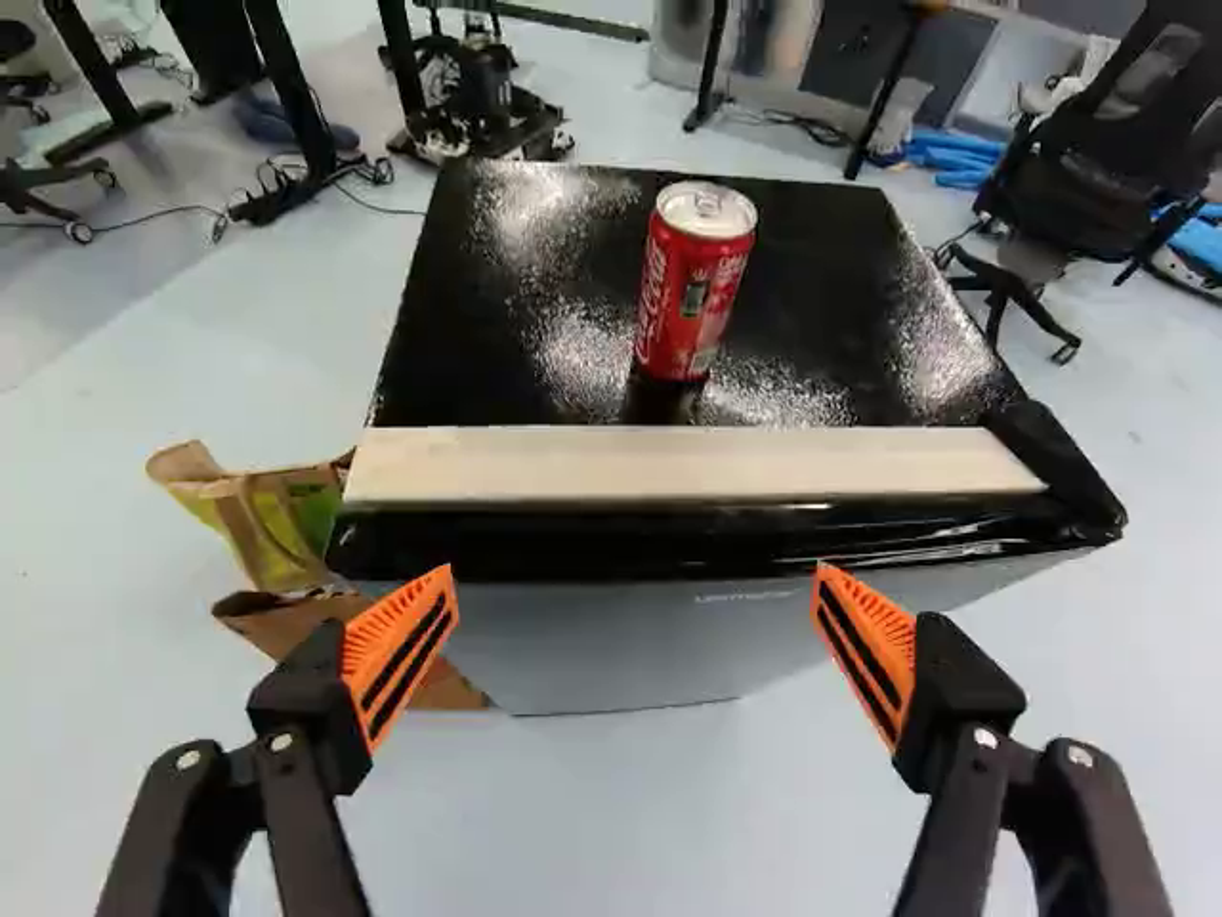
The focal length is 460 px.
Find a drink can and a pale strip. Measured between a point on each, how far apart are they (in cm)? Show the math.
Drink can: at (697, 281), depth ≈ 24.8 cm
Pale strip: at (690, 467), depth ≈ 27.7 cm
Difference in the image plane ≈ 10.0 cm
Depth difference = 27.7 − 24.8 = 2.9 cm
Total distance = √(difference in the image plane² + depth difference²) = √(10.0² + 2.9²) = 10.4 cm
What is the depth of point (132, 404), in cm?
118.2
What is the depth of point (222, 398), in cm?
121.8
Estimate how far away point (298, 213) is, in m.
1.700
